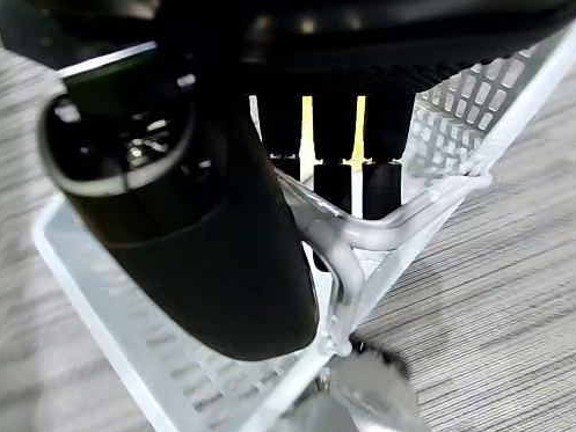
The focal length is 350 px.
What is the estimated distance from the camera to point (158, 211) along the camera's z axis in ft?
0.188

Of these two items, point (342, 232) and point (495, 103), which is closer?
point (342, 232)

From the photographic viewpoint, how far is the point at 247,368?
0.259 m

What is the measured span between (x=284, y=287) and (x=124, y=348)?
208mm

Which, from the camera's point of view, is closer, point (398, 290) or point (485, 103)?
point (485, 103)

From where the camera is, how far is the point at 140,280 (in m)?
0.072

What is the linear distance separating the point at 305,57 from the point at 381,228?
70 mm

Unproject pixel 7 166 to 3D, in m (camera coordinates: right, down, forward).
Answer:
(-0.670, -0.121, 0.881)

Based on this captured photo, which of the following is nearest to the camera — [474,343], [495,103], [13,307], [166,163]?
[166,163]

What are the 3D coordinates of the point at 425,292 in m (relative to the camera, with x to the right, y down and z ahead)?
(0.244, 0.134, 0.605)

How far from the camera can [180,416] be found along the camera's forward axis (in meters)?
0.221

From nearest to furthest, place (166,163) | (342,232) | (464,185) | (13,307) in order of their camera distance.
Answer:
(166,163) < (342,232) < (464,185) < (13,307)

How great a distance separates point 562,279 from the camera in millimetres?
568

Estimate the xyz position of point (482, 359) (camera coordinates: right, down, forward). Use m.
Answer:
(0.316, 0.233, 0.554)

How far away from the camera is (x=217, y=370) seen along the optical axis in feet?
0.847

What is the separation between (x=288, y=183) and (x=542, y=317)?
640 millimetres

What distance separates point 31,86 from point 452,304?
114.4 centimetres

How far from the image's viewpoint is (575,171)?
0.622 metres

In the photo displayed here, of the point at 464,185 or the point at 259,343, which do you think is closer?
the point at 259,343

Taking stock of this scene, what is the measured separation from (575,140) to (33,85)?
1.293m

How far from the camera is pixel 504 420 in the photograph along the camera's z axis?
0.520 meters

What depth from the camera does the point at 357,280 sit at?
11.3 cm
